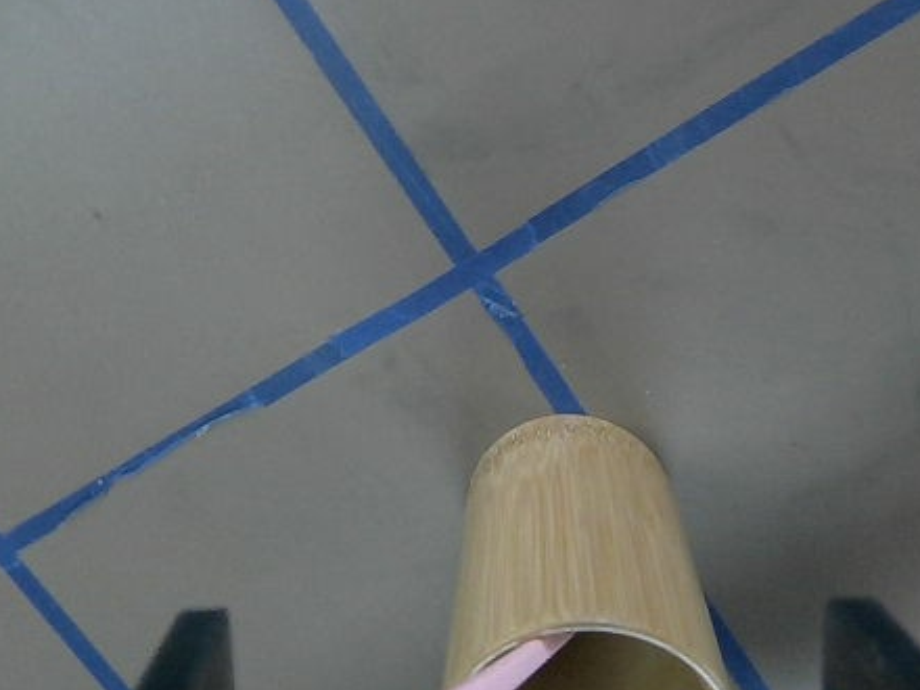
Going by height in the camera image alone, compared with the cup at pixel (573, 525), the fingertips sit lower.
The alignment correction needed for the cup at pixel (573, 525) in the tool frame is 0.026 m right and 0.035 m down.
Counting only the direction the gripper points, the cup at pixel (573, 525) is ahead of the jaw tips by 0.136 m.
